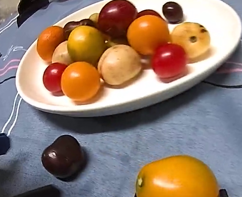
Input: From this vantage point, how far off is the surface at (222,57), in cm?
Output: 16.6
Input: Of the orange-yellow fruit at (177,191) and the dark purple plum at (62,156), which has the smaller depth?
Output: orange-yellow fruit
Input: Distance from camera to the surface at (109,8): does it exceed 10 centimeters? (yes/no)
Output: yes
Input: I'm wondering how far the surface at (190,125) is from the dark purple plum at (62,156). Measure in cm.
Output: 9.5
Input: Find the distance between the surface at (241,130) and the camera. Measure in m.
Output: 0.145
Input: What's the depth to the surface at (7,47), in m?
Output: 0.445
